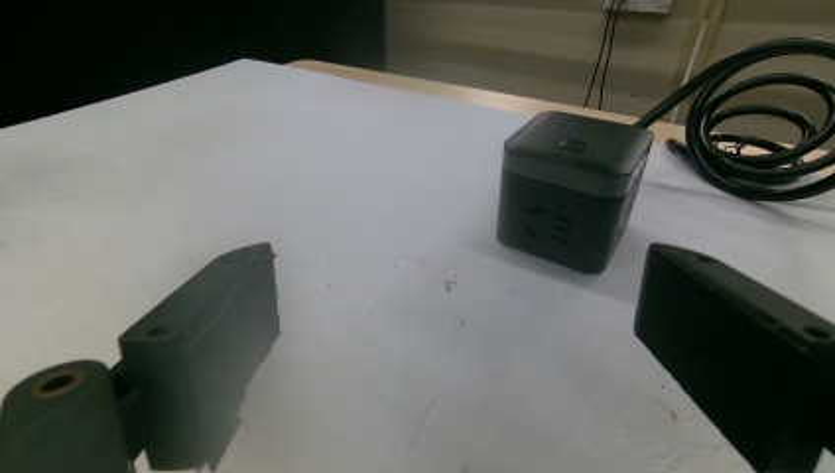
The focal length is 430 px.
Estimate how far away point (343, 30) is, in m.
1.139
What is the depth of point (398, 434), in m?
0.151
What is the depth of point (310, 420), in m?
0.156
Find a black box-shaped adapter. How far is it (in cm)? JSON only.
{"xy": [576, 156], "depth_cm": 19.0}
